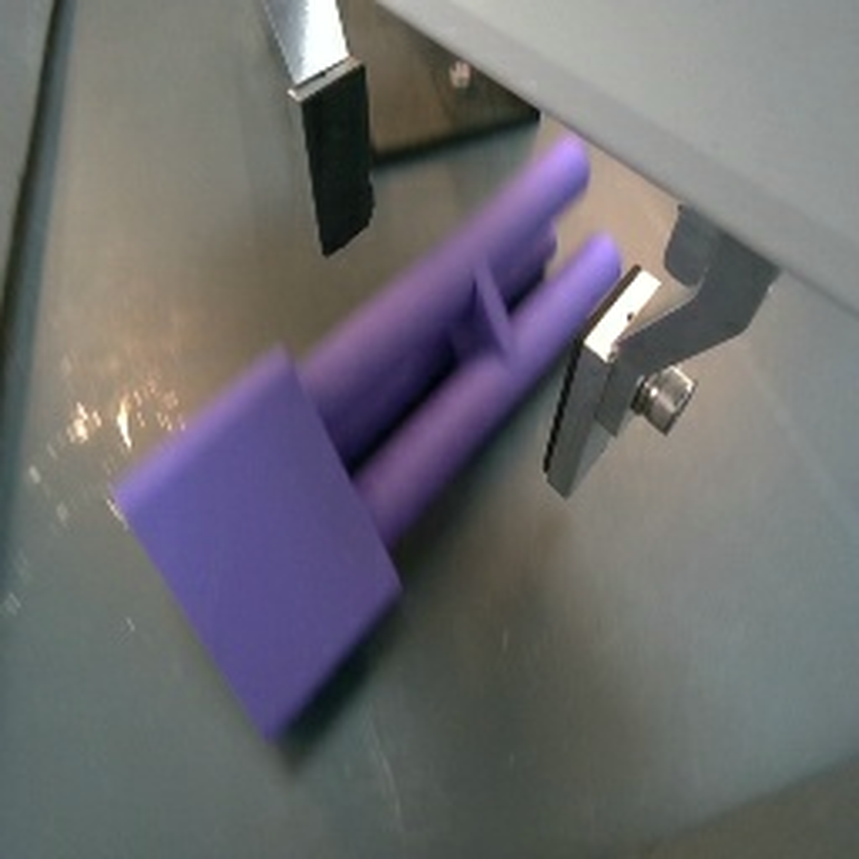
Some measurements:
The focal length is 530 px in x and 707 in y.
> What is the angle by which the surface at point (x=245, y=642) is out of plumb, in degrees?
About 45°.
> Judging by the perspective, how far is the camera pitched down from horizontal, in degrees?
About 56°.
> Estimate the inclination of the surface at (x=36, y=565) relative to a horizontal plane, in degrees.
About 0°.
